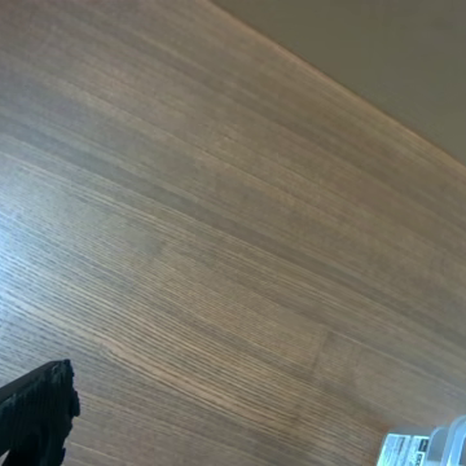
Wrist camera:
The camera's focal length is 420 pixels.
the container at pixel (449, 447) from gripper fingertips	24.0 centimetres
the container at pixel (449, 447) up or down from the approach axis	down
